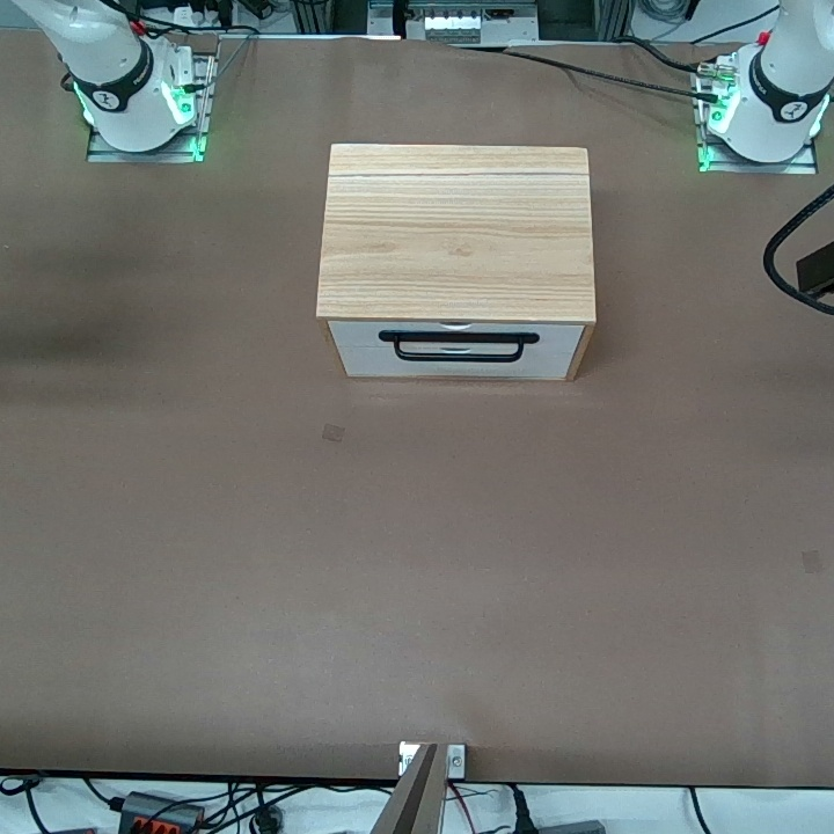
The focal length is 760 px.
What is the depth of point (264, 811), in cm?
94.1
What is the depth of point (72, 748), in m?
0.971
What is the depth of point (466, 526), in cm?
106.6
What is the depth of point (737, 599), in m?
1.030
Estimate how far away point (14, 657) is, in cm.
101.1
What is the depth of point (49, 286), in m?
1.193
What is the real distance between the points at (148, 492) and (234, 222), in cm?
45.7
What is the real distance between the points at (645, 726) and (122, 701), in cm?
68.4
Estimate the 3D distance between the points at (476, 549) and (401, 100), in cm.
77.4
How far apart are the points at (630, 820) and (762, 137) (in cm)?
103.4
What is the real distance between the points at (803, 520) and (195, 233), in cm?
102.5
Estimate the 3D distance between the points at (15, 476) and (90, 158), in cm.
55.5
